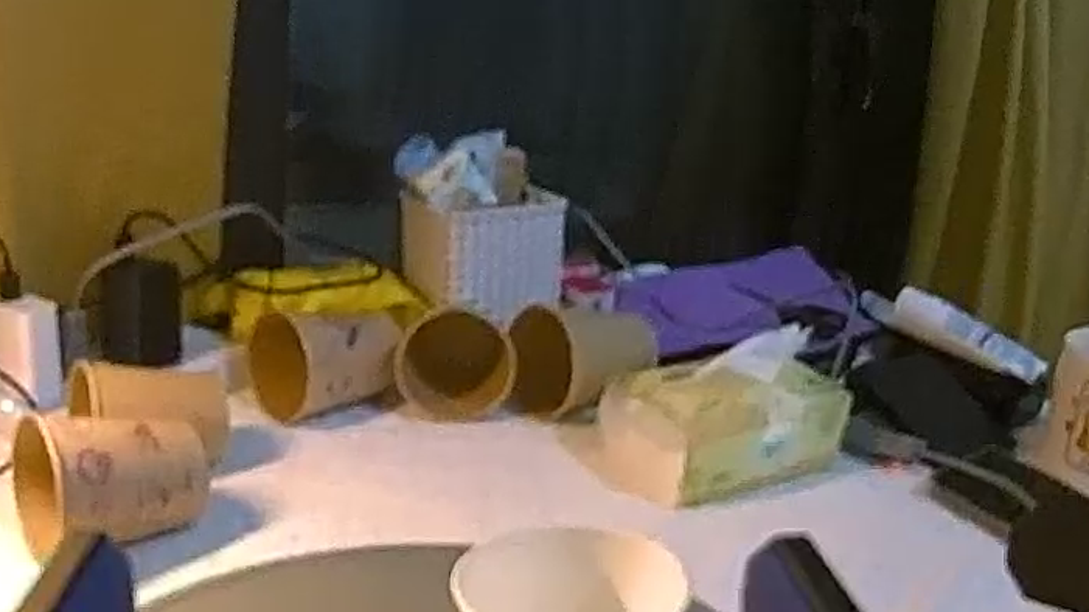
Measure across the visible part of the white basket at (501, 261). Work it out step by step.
Physical span ≈ 11.8 cm
Edge pixels: (402, 260), (562, 254)
Span in the image = sqrt((562 - 402)^2 + (260 - 254)^2) = 160 px
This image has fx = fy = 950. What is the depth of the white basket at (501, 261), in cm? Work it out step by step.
Depth = focal length * physical span / span in the image = 950 * 11.8 / 160 = 70.1 cm
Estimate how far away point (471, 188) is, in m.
0.682
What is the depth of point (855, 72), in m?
1.149
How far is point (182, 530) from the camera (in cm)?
45.8
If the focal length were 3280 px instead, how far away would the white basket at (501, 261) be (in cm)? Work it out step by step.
Depth = focal length * physical span / span in the image = 3280 * 11.8 / 160 = 241.9 cm
